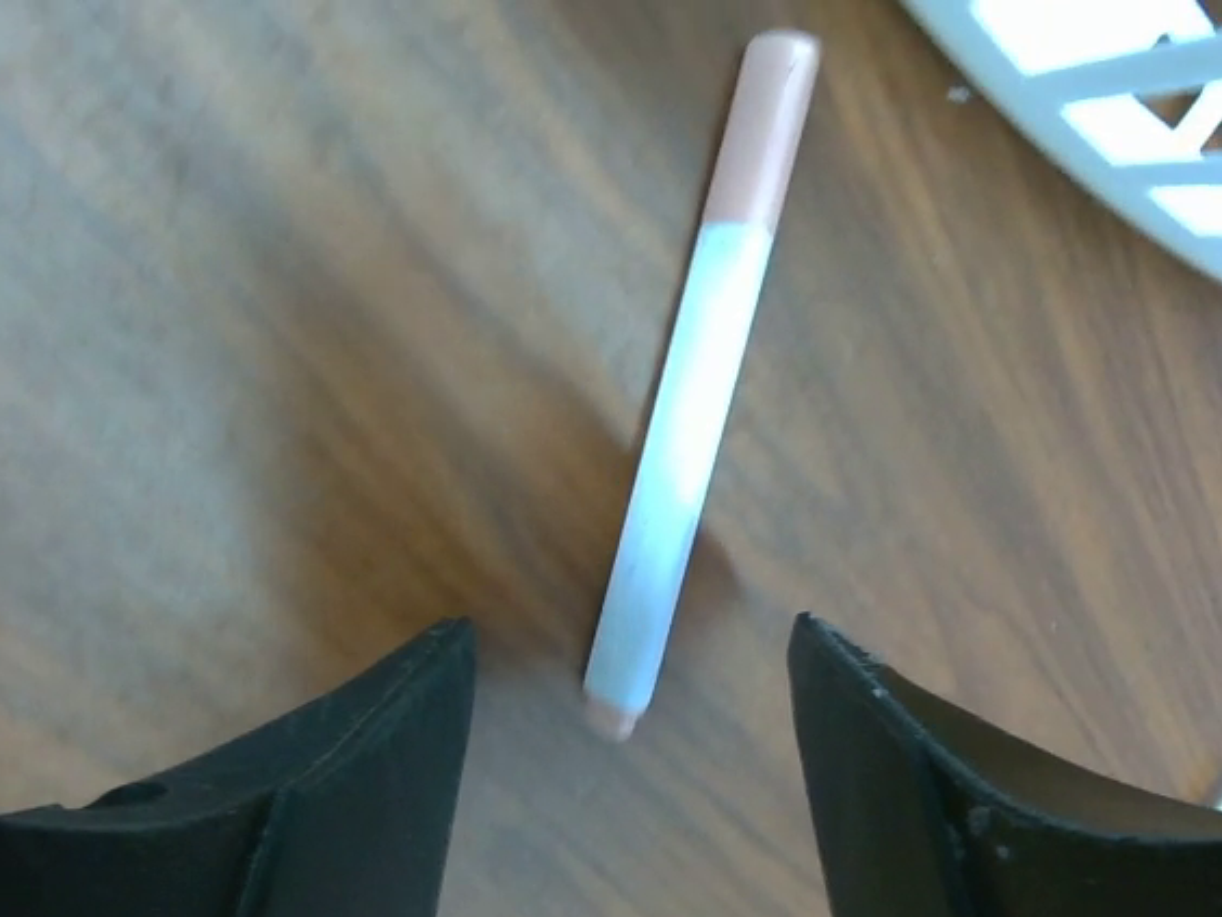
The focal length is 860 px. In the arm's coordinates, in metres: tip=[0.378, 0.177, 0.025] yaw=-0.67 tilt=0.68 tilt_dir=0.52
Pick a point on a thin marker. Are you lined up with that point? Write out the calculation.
Thin marker: at (772, 98)
Going straight down, the gripper lands at: (616, 620)
Offset right in the picture ≈ 0.025 m
Offset up in the picture ≈ 0.089 m
Picture right, in the arm's axes = (cos(yaw), sin(yaw)) = (cos(-0.67), sin(-0.67)) = (0.784, -0.621)
Picture up, in the arm's axes = (-sin(yaw), cos(yaw)) = (0.621, 0.784)
Move = offset right × picture right + offset up × picture up = 0.025 × (0.784, -0.621) + 0.089 × (0.621, 0.784) = (0.075, 0.054) m
New position = tip + move = (0.378, 0.177) + (0.075, 0.054) = (0.453, 0.231) m
Distance to move = √(0.075² + 0.054²) = 0.092 m
Lined up (within 0.02 m)? 0.092 ≥ 0.02, so no
